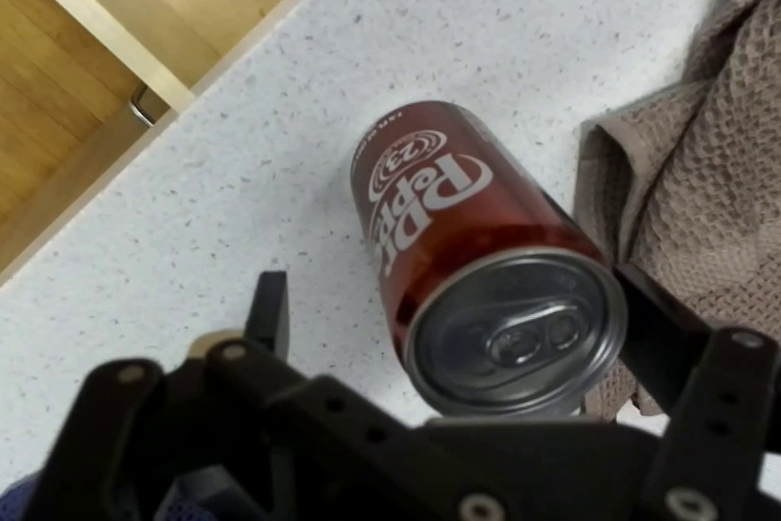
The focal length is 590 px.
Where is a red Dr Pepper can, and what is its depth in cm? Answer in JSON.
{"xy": [499, 286], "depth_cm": 13.2}
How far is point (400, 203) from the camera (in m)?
0.161
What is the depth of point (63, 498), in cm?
8.2
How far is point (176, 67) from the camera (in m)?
0.274
